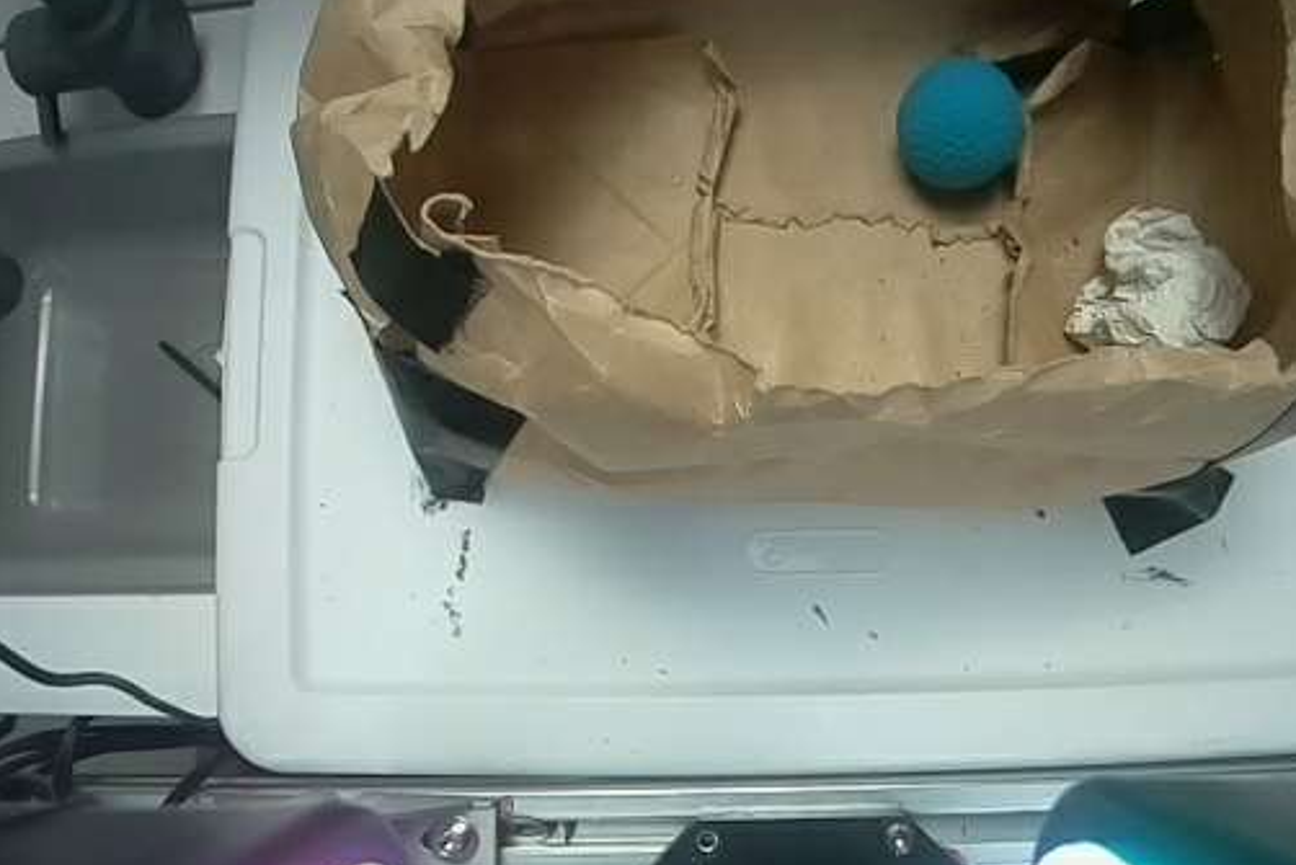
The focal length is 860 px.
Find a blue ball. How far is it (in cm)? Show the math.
Pixel: (959, 122)
Endpoints: (960, 58), (960, 189)
Span in the image = 189 - 58 = 131 px
Physical span ≈ 4.0 cm
Depth = focal length × physical span / span in the image = 860 × 4.0 / 131 = 26.3 cm
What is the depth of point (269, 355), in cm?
29.3
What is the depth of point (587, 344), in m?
0.158
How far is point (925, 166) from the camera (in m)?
0.270
